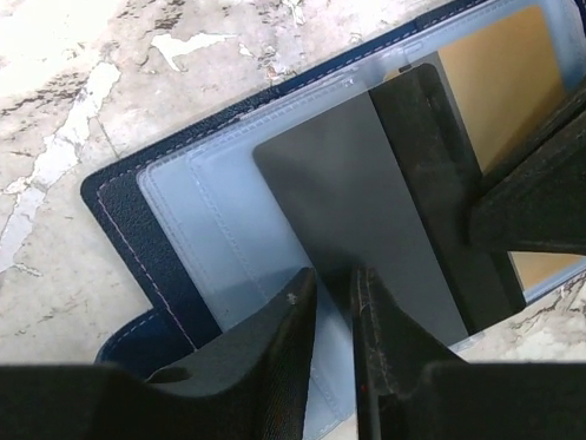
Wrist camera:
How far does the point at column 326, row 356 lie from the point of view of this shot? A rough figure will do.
158 mm

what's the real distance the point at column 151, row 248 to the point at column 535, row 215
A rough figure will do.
103 mm

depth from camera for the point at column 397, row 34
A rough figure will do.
144 mm

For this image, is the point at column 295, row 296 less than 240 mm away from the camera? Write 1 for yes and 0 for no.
1

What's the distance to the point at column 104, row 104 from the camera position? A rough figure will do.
139 mm

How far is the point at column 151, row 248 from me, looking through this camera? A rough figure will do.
143 mm

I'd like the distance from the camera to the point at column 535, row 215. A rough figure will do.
129 mm

